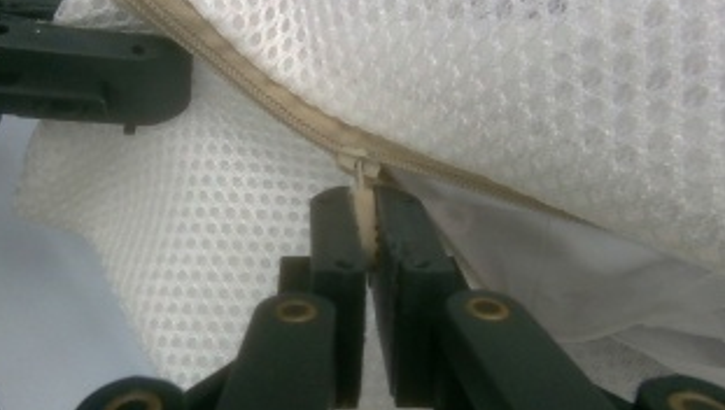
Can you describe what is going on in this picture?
A dark gripper with two fingers is pinching the pull of a tan zipper on white mesh fabric. The zipper is partly open, with a smooth, pale material showing in the gap on the right. Part of another dark mechanical piece is visible at the upper left.
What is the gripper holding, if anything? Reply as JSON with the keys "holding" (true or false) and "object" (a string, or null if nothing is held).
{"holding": true, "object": "zipper pull"}
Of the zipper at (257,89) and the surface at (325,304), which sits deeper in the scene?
The zipper at (257,89)
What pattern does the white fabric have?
It has a mesh pattern of many small holes.
